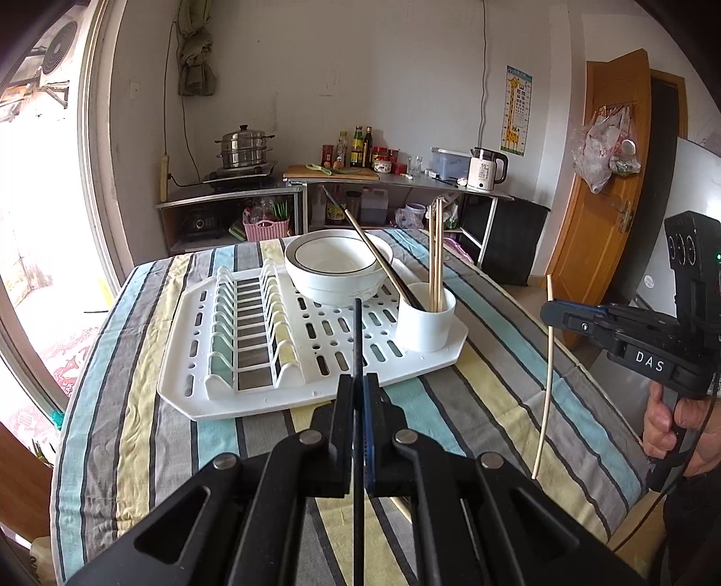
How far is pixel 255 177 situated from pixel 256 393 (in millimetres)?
1118

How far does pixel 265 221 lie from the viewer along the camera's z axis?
1.197 m

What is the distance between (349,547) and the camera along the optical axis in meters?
0.159

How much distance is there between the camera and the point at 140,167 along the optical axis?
80.7 centimetres

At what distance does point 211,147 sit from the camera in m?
1.276

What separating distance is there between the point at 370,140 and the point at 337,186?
34.8cm

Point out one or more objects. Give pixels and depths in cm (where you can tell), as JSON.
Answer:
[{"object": "white kettle", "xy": [485, 168], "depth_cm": 117.3}, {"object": "steel steamer pot", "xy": [244, 146], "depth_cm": 108.3}, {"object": "black chopstick", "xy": [357, 341]}, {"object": "white drying rack", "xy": [252, 386], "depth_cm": 27.7}, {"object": "striped desk", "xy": [134, 428], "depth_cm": 21.2}]

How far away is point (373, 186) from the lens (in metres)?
1.494

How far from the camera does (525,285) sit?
195.3 centimetres

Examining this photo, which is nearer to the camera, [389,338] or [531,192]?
[389,338]

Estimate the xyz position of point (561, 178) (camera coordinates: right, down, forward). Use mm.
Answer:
(1484, -949, 1424)

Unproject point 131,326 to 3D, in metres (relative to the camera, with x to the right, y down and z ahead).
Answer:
(-0.363, 0.027, 0.340)

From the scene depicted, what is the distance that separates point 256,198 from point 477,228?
1.296 metres

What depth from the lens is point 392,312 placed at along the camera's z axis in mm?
400

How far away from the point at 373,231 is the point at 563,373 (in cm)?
52.7

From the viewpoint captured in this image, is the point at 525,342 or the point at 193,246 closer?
the point at 525,342

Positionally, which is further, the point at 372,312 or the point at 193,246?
the point at 193,246

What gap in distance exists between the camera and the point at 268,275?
16.87 inches
